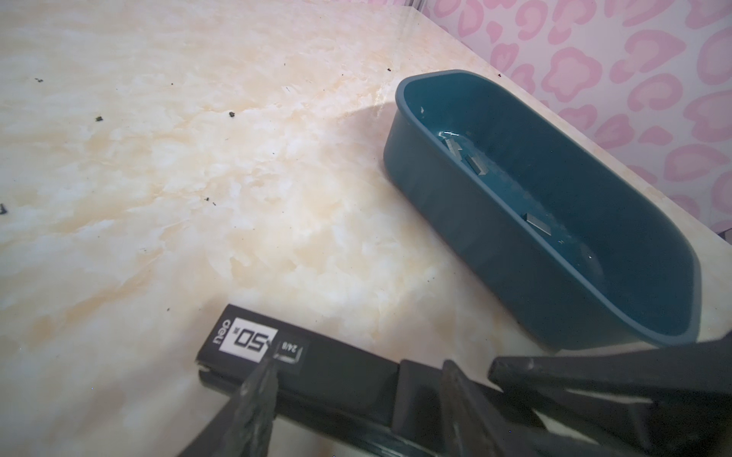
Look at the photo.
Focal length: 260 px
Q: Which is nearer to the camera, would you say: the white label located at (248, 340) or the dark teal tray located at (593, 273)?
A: The white label
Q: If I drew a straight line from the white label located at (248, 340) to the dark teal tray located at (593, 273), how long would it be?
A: 30.2 cm
